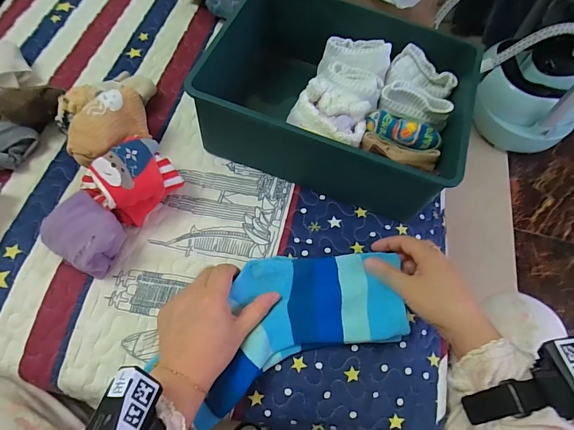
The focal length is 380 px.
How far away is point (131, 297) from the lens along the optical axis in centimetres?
41.1

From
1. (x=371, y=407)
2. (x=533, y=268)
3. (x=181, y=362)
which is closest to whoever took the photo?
(x=181, y=362)

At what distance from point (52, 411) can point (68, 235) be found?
202mm

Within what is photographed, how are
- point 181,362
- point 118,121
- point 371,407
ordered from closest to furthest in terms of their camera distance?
point 181,362
point 371,407
point 118,121

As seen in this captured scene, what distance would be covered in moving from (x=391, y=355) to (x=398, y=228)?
0.504ft

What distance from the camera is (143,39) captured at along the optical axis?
58.7 cm

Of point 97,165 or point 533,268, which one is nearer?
point 97,165

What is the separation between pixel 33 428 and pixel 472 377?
435mm

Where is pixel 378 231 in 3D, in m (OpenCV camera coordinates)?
(0.112, 0.021, 0.471)

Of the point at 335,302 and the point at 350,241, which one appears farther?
the point at 350,241

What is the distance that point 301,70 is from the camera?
1.900 feet

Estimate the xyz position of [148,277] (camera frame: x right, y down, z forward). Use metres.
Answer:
(-0.152, 0.069, 0.419)

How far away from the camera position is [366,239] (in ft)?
1.52

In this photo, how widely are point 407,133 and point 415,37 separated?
15.1cm

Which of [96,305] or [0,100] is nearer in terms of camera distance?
[96,305]

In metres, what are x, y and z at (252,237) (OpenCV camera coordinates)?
(-0.041, 0.026, 0.450)

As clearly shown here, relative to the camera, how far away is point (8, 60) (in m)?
0.50

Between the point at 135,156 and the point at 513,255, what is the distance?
3.058 ft

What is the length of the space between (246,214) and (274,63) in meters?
0.25

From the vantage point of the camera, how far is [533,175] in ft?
3.65

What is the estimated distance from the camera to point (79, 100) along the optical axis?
0.46 meters

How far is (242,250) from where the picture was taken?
44.3cm

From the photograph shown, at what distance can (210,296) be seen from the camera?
1.191 ft
